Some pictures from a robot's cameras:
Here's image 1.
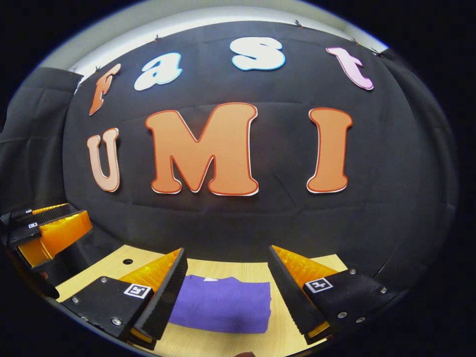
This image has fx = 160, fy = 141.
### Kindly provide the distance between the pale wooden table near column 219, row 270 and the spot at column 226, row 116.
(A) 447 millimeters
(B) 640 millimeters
B

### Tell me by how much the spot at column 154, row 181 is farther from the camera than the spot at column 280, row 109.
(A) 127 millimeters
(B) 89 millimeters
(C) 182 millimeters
B

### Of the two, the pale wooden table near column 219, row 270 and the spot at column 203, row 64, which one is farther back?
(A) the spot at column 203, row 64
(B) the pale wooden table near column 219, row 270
B

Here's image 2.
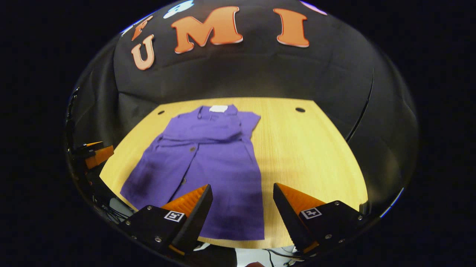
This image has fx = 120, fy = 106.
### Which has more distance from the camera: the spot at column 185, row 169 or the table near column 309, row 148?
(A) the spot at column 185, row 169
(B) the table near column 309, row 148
B

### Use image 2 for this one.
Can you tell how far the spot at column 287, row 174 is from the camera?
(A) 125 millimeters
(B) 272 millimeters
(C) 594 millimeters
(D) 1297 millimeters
B

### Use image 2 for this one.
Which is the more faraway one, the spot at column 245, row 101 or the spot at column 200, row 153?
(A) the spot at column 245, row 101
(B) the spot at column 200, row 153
A

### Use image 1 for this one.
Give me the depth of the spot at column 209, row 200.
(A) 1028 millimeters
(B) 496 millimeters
B

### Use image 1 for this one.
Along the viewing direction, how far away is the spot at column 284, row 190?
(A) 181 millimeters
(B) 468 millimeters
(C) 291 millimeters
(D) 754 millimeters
B

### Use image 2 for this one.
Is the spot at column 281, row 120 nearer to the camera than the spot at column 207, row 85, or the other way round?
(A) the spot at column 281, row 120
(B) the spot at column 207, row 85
A

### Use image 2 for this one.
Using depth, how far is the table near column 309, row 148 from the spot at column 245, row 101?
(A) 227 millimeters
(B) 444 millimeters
B

